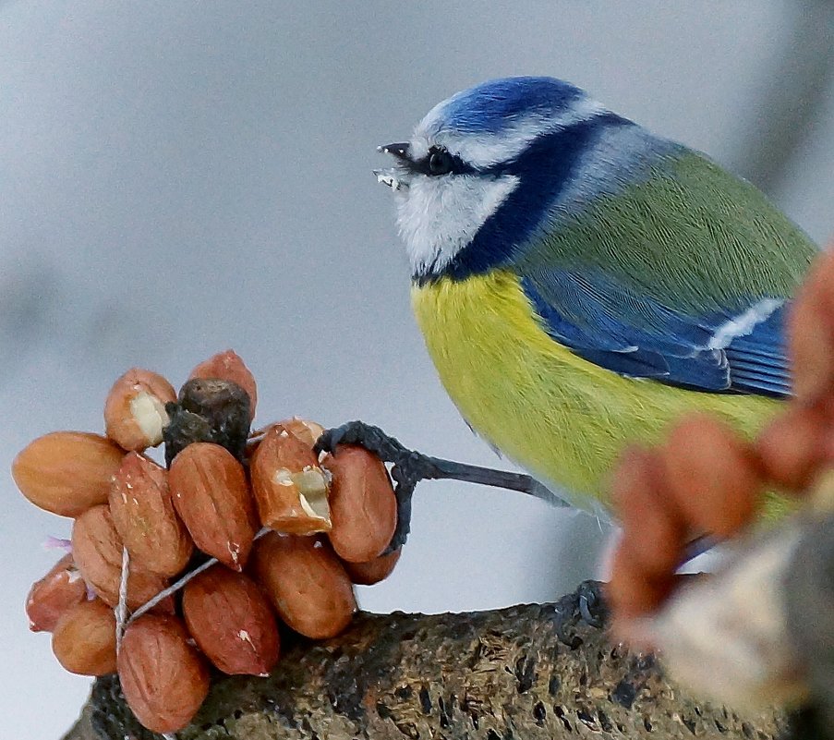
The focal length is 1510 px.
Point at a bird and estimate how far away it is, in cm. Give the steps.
Pixel: (589, 276)
Endpoints: (412, 136), (767, 420)
Apparent size = √((767 − 412)² + (420 − 136)²) = 455 px
Actual size ≈ 6.0 cm
Distance from the camera = focal length × actual size ÷ apparent size = 1510 × 6.0 ÷ 455 = 19.9 cm
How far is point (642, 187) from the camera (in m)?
0.21
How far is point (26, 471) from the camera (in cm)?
17.6
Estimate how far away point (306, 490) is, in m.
0.17
